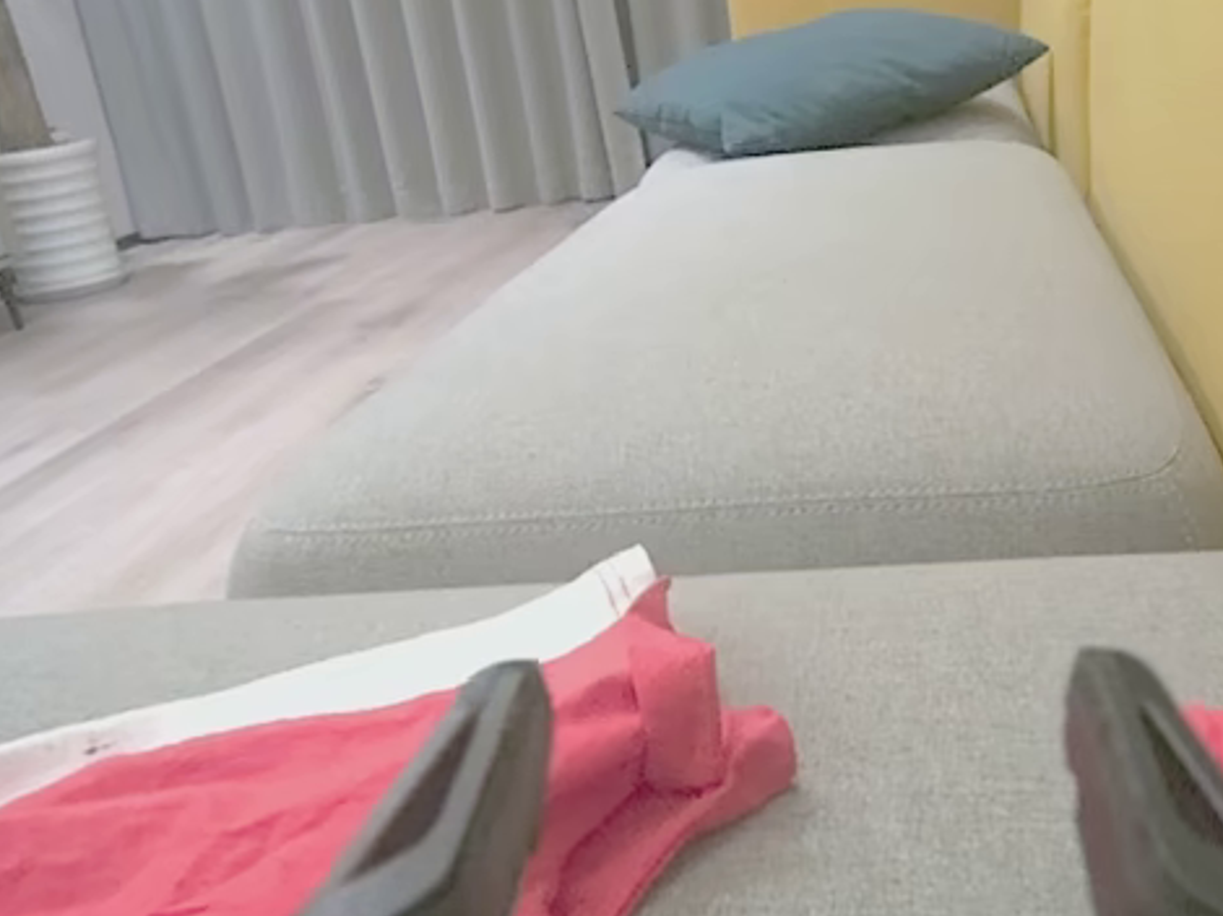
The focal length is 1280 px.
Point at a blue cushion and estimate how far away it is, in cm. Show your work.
Location: (781, 92)
Opposite edges: (645, 132), (1014, 31)
Size in the image = √((1014 − 645)² + (132 − 31)²) = 383 px
Actual size ≈ 53.2 cm
Distance from the camera = focal length × actual size ÷ size in the image = 1280 × 53.2 ÷ 383 = 177.8 cm
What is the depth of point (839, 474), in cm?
66.0
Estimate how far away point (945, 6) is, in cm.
268.7
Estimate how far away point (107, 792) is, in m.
0.323
